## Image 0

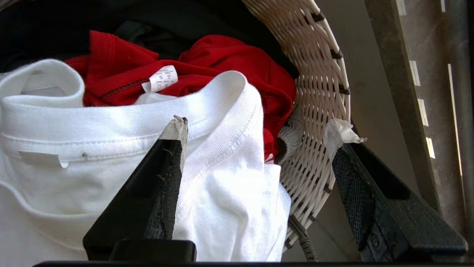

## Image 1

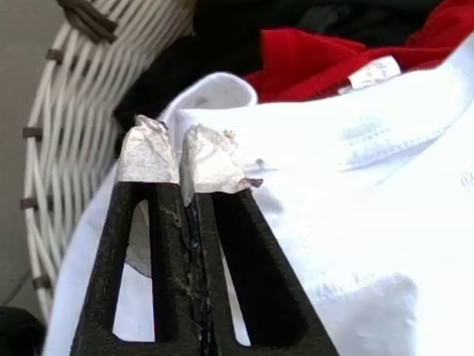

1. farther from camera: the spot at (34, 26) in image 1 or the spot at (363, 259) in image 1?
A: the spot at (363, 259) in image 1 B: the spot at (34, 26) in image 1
B
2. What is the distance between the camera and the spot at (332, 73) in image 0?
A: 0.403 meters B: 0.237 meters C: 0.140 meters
B
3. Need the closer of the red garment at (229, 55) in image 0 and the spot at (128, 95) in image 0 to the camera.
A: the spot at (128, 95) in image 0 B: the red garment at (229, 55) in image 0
A
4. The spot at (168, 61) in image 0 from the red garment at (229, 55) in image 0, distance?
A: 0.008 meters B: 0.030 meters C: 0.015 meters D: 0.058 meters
D
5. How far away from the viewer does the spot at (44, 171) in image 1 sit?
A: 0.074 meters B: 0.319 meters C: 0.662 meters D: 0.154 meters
B
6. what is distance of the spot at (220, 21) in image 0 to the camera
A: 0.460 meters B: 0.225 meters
B
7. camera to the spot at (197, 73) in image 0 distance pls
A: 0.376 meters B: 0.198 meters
B
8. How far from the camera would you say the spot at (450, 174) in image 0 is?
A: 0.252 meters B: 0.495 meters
B
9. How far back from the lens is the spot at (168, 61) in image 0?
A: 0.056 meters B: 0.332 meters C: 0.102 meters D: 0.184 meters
D
